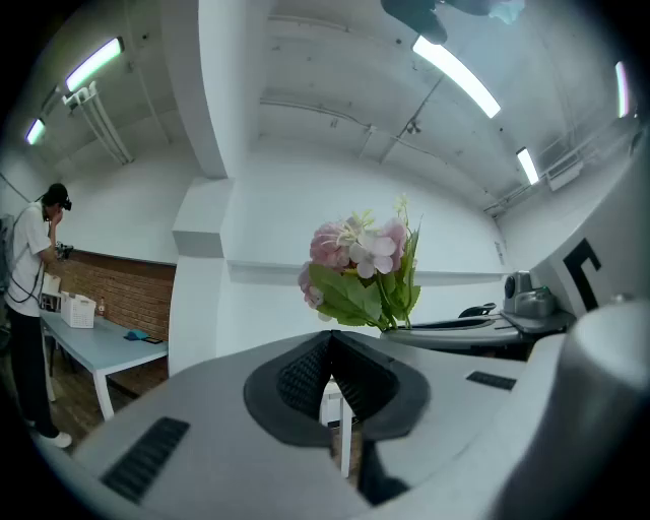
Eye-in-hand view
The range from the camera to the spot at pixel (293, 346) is 3.1 inches.
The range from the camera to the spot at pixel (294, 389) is 2.4 inches.
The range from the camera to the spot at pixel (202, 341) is 25.1 inches.
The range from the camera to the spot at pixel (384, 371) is 2.2 inches.
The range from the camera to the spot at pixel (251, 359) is 2.5 inches.
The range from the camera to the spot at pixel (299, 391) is 2.5 inches.
